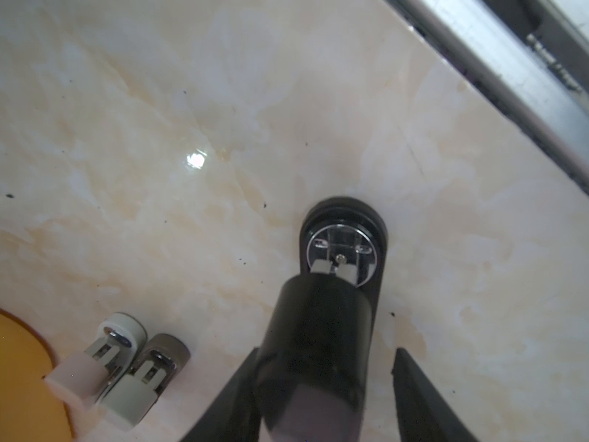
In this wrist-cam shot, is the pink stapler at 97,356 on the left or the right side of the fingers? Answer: left
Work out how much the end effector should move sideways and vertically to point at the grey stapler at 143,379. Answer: 0.102 meters left, 0.049 meters down
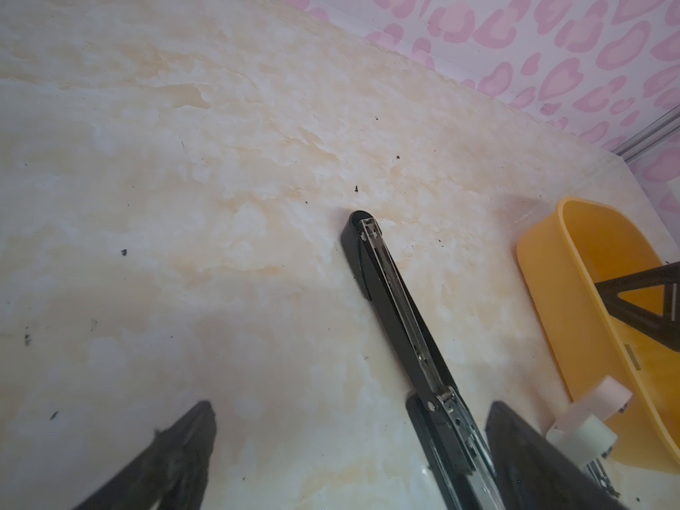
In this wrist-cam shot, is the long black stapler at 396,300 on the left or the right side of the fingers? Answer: right
